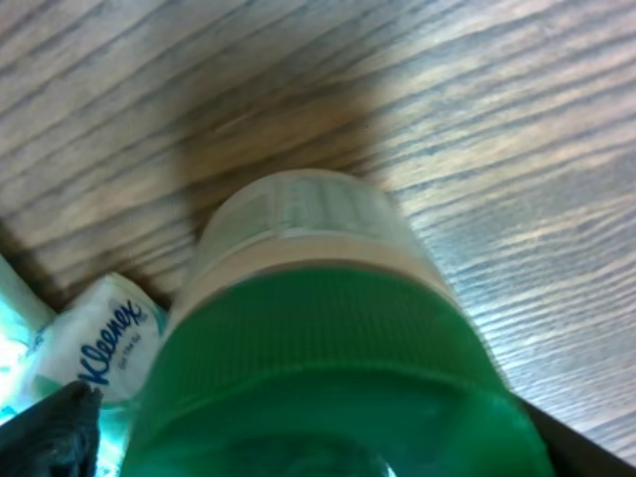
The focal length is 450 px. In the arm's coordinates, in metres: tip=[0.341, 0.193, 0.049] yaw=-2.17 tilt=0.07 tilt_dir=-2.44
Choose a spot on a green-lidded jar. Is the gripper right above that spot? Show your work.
Green-lidded jar: at (325, 389)
Where the gripper would land: (288, 279)
Offset right in the image ≈ 0.002 m
Offset up in the image ≈ 0.032 m (measured parallel to the ground, though from here the point appears below the landing spot)
Image right, in the arm's axes = (cos(yaw), sin(yaw)) = (cos(-2.17), sin(-2.17)) = (-0.564, -0.826)
Image up, in the arm's axes = (-sin(yaw), cos(yaw)) = (0.826, -0.564)
Move = offset right × image right + offset up × image up = 0.002 × (-0.564, -0.826) + 0.032 × (0.826, -0.564) = (0.025, -0.020) m
Target = tip + move = (0.341, 0.193) + (0.025, -0.020) = (0.366, 0.173) m
Length of the move = √(0.025² + (-0.020)²) = 0.032 m
Lined up (within 0.02 m)? 0.032 ≥ 0.02, so no
